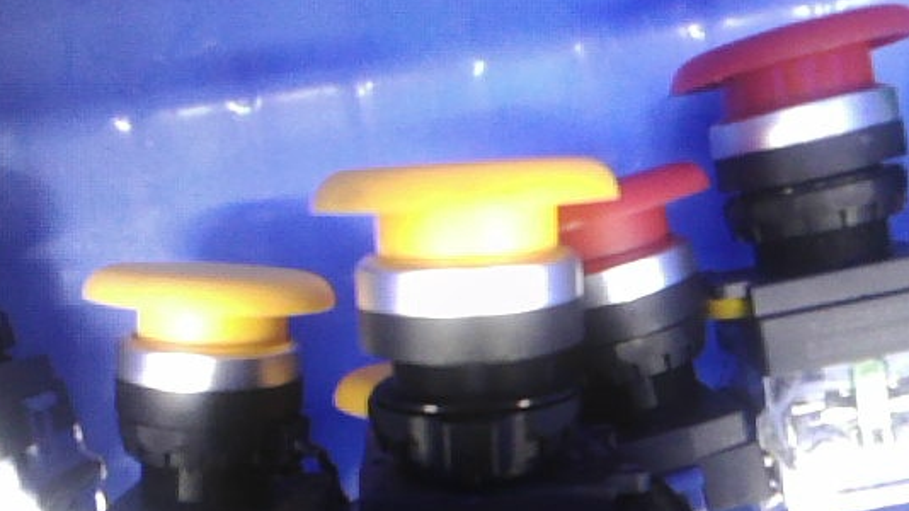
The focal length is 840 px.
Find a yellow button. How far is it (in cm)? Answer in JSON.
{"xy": [487, 212], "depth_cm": 10.0}
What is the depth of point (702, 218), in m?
0.158
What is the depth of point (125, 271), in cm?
12.1
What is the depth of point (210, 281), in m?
0.120
